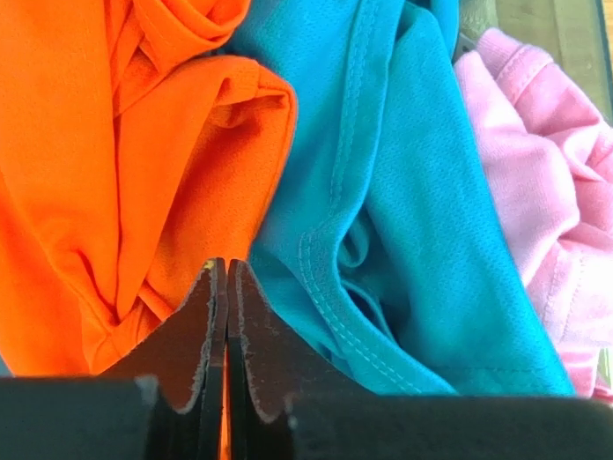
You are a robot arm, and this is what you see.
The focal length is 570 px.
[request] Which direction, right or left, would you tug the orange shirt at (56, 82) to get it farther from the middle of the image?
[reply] Left.
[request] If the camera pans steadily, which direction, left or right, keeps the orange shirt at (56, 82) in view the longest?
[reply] Left.
